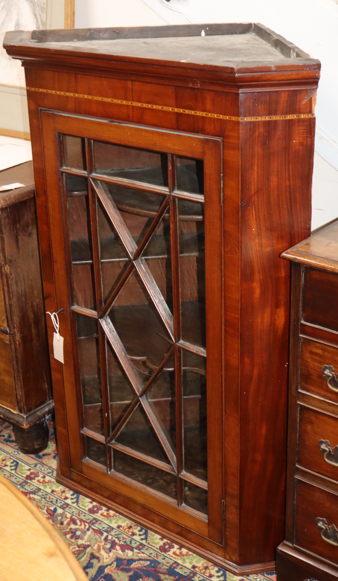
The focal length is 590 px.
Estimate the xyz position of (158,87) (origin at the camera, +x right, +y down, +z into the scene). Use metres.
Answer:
(-0.02, -0.47, 1.36)

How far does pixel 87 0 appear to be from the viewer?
205 centimetres

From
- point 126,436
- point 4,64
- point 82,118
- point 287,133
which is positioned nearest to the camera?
point 287,133

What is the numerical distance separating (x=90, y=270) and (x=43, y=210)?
228 millimetres

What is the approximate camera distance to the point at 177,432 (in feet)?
5.60

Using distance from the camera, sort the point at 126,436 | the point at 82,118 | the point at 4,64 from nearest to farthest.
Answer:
the point at 82,118
the point at 126,436
the point at 4,64

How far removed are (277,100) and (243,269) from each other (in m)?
0.39

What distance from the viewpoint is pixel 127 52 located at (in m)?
1.41

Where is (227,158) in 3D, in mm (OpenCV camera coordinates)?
(130, -291, 1308)

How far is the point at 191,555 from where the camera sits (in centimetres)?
181

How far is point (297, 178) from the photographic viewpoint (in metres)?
1.37

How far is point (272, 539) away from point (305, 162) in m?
1.08

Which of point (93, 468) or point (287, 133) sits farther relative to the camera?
point (93, 468)

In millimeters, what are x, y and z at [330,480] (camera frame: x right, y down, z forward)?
(402, 474, 1478)

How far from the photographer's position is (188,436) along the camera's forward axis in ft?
5.55

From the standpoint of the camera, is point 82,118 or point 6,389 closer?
point 82,118

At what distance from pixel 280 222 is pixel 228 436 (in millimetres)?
582

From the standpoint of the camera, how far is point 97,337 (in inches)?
70.9

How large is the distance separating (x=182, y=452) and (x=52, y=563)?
98cm

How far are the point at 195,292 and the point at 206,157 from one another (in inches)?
14.0

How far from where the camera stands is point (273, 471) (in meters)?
1.63

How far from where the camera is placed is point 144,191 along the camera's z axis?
4.93 ft

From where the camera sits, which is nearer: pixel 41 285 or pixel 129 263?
pixel 129 263
